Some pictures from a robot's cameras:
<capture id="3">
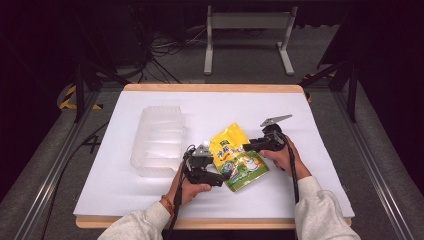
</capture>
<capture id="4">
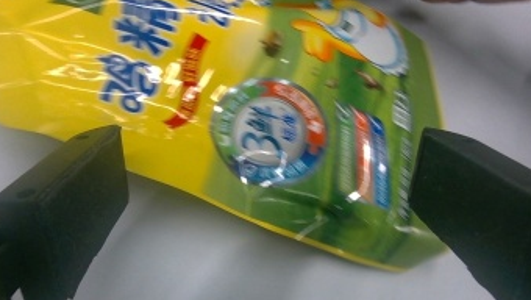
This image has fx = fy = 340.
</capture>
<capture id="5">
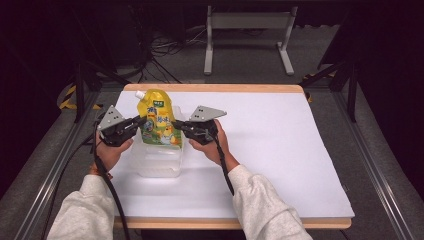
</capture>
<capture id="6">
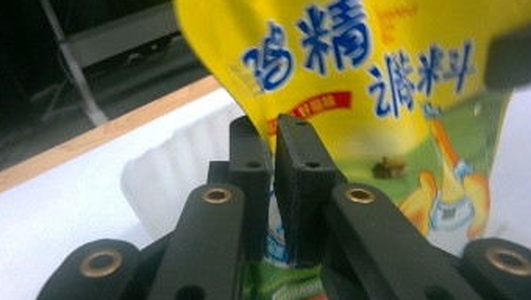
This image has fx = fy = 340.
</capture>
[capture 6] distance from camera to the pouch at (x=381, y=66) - 124 millimeters
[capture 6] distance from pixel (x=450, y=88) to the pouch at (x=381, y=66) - 28 millimeters
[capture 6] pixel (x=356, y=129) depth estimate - 120 millimeters
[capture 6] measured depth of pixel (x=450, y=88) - 128 millimeters
